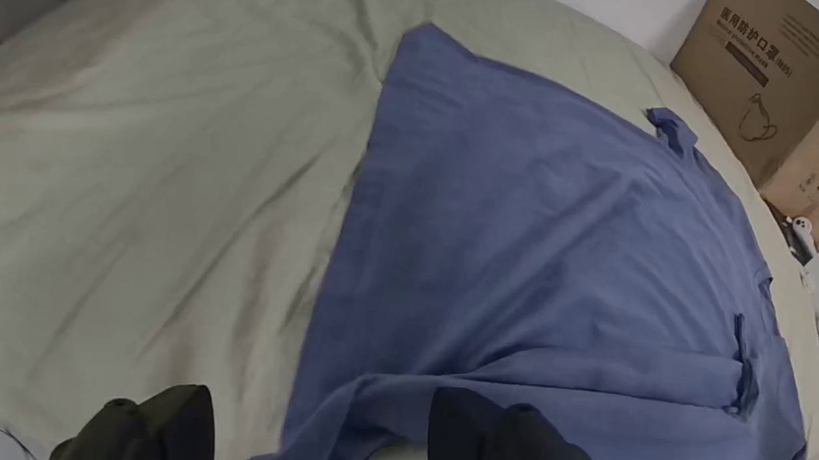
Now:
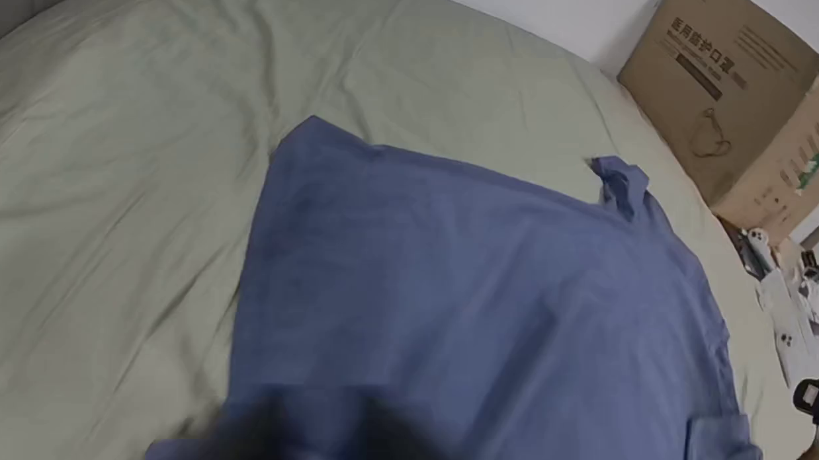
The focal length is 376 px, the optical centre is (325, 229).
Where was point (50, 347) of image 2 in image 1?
[172, 202]
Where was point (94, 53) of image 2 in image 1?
out of view
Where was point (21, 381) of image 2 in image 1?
[136, 231]
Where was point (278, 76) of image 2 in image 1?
[371, 21]
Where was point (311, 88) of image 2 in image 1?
[402, 32]
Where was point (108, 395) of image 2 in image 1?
[235, 241]
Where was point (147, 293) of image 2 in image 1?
[274, 162]
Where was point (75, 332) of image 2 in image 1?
[201, 189]
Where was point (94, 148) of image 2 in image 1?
[209, 59]
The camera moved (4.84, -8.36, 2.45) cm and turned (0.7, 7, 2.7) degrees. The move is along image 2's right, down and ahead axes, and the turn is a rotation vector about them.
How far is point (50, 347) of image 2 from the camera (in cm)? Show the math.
In image 1: (172, 202)
Lens distortion: too large to triangulate
Estimated depth: about 18.8 cm
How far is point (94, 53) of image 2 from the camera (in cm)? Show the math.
In image 1: out of view, so can't triangulate
Estimated depth: about 39.5 cm
